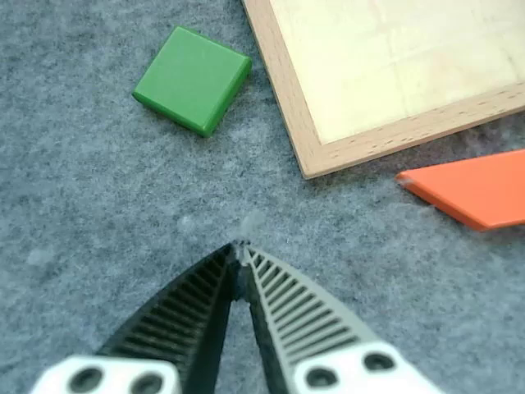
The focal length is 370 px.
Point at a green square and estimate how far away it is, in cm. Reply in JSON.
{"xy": [193, 80], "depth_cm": 14.4}
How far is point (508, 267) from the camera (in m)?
0.131
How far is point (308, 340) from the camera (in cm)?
8.3
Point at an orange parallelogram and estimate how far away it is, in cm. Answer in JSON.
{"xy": [476, 189], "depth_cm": 12.8}
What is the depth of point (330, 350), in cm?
7.8
